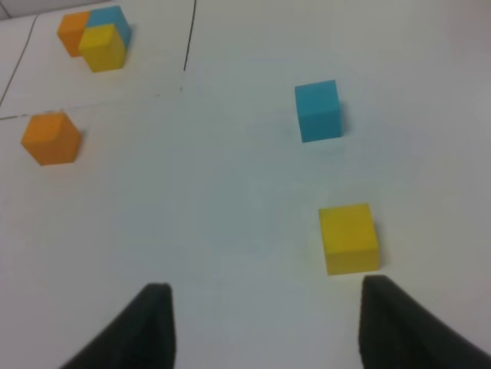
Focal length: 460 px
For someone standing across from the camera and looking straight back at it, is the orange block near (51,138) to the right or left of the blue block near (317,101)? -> right
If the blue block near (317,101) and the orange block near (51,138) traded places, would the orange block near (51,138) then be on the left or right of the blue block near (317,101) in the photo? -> right
